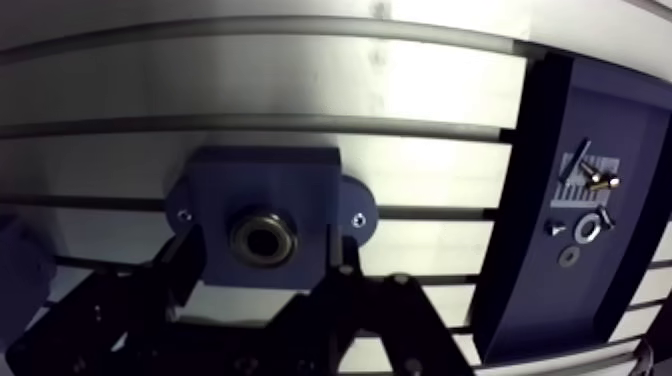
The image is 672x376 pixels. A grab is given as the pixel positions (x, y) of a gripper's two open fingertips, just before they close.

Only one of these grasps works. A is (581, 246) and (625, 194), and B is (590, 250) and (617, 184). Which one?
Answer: A

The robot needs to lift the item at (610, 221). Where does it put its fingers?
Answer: [[575, 239], [629, 198]]

